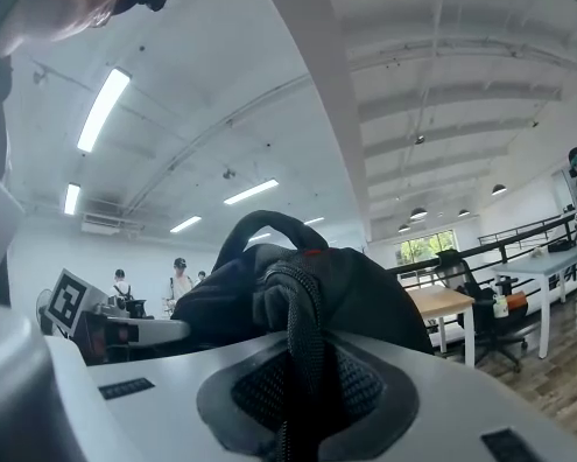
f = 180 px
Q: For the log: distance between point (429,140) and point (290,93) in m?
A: 3.68m
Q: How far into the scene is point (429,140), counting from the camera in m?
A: 3.33m
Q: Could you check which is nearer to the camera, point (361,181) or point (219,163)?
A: Point (361,181)
